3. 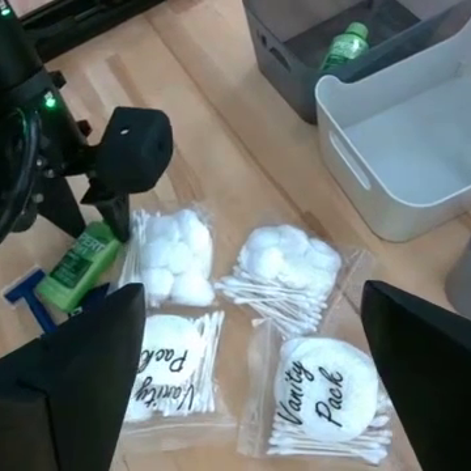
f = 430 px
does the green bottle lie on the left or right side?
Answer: left
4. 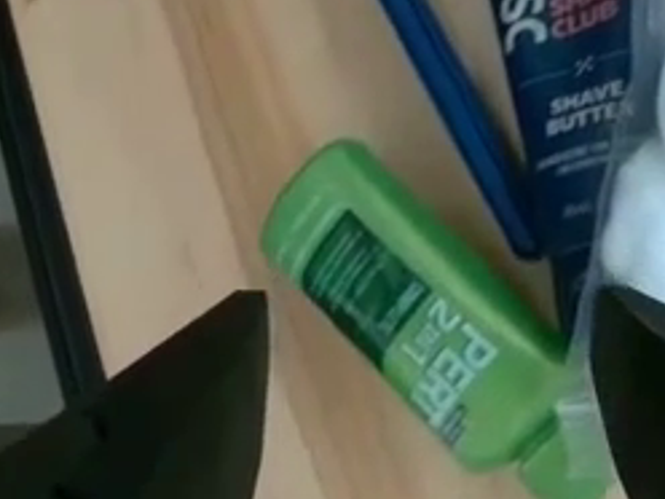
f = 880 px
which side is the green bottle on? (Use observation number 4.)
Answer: right
